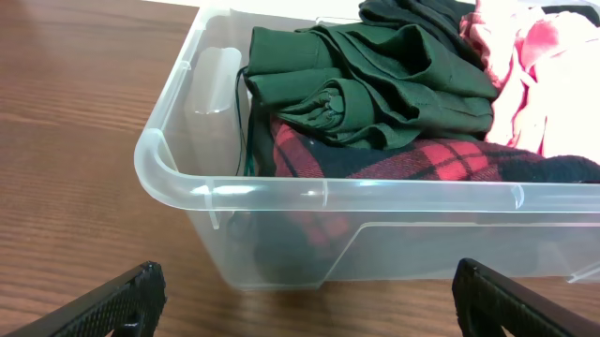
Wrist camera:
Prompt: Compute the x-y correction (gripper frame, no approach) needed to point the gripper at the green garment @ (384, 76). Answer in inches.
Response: right by 1.8, up by 1.8

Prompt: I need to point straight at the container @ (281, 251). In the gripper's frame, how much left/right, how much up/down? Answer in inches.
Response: left by 0.4, down by 1.8

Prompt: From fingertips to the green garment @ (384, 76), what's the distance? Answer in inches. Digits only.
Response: 4.6

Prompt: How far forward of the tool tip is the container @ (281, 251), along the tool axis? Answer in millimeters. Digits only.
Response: 63

